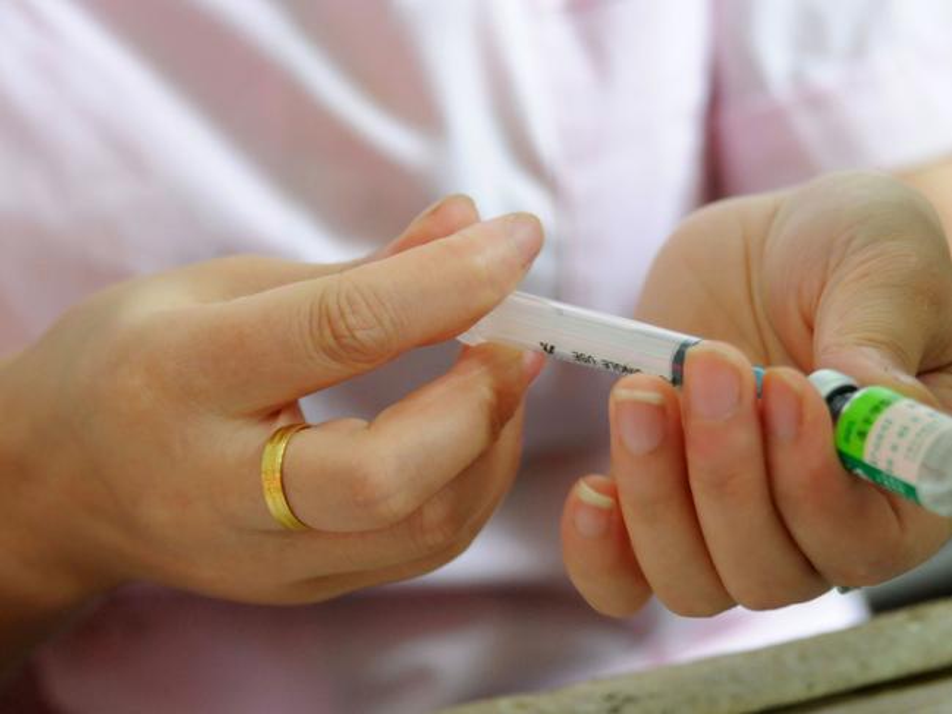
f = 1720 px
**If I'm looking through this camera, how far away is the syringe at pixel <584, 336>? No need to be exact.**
Roughly 360 mm

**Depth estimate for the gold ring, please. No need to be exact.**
Roughly 348 mm

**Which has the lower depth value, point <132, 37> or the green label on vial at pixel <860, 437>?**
The green label on vial at pixel <860, 437>

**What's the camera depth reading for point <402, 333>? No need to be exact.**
Roughly 348 mm

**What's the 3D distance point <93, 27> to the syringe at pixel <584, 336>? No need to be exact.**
Roughly 145 mm

